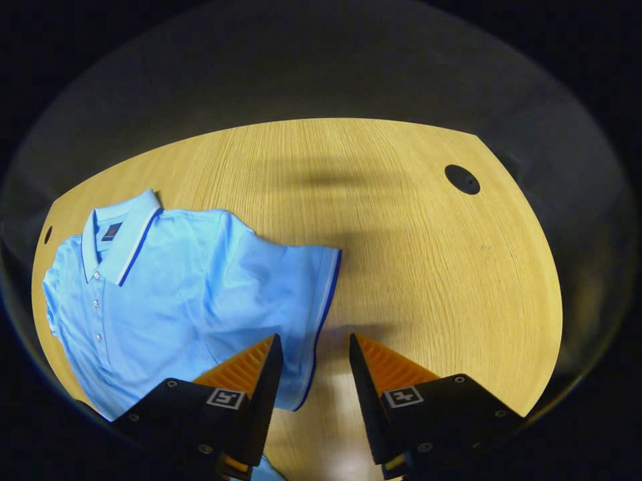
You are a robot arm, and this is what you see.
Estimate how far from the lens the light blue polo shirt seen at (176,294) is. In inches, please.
5.5
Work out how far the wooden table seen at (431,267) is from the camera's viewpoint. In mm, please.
166
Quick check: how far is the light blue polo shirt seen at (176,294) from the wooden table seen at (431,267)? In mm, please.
214
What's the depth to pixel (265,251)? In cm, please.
17.0
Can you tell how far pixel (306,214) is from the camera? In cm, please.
18.8
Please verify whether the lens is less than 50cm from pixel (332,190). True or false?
true
